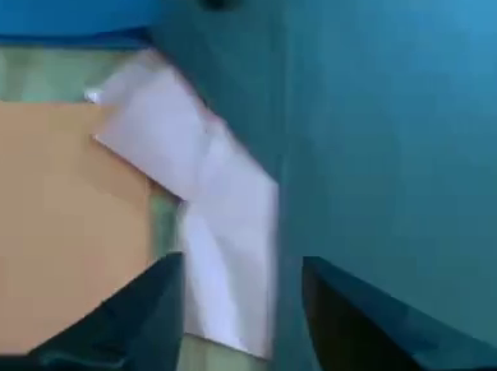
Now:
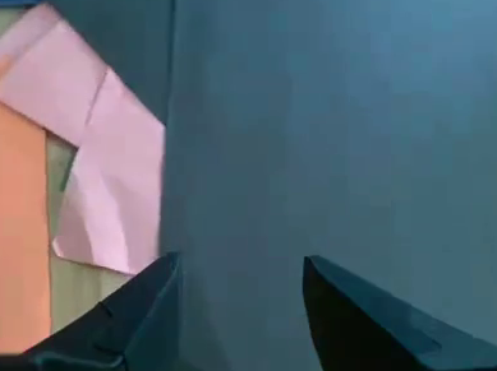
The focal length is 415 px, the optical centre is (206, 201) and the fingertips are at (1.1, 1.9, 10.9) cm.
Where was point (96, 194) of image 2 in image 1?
[203, 252]
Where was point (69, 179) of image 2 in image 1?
[175, 233]
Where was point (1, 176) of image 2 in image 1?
[102, 225]
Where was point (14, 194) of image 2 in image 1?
[116, 246]
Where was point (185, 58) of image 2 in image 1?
[297, 112]
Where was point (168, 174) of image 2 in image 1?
[281, 236]
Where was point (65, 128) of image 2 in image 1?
[171, 178]
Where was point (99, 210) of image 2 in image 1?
[207, 272]
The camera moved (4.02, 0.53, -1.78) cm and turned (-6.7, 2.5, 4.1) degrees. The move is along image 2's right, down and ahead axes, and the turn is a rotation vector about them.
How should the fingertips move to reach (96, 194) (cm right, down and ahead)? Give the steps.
Match in image 1: (203, 252)
Lens distortion: small
With the camera's turn undone = (203, 252) rotated by (6.7, -2.5, -4.1) degrees = (187, 204)
Disparity in x = 187 - 96 = 91 px
Pixels from centre = 187 - 206 = -19 px
Depth = (focal length * move right - pixels from centre * move ahead) / disparity = (415 * 4.02 - (-19) * (-1.78)) / 91 = (1668.3 - 33.82) / 91 = 1634.48 / 91 = 18.0 cm
Right of the camera = (x - centre x) * depth / focal length = (96 - 206) * 18.0 / 415 = -4.8 cm
Down from the camera = (y - centre y) * depth / focal length = (194 - 201) * 18.0 / 415 = -0.3 cm
Offset = (right, down, depth) - fingertips = (-4.8, -0.3, 18.0) - (1.1, 1.9, 10.9) = (-5.9, -2.2, 7.1) cm
Is that point where the fingertips would close? no
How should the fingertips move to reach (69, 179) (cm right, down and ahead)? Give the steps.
Match in image 1: (175, 233)
Lens distortion: small
With the camera's turn undone = (175, 233) rotated by (6.7, -2.5, -4.1) degrees = (157, 187)
Disparity in x = 157 - 69 = 88 px
Pixels from centre = 157 - 206 = -49 px
Depth = (focal length * move right - pixels from centre * move ahead) / disparity = (415 * 4.02 - (-49) * (-1.78)) / 88 = (1668.3 - 87.22) / 88 = 1581.08 / 88 = 18.0 cm
Right of the camera = (x - centre x) * depth / focal length = (69 - 206) * 18.0 / 415 = -5.9 cm
Down from the camera = (y - centre y) * depth / focal length = (179 - 201) * 18.0 / 415 = -1.0 cm
Offset = (right, down, depth) - fingertips = (-5.9, -1.0, 18.0) - (1.1, 1.9, 10.9) = (-7.0, -2.9, 7.1) cm
Is that point where the fingertips would close? no
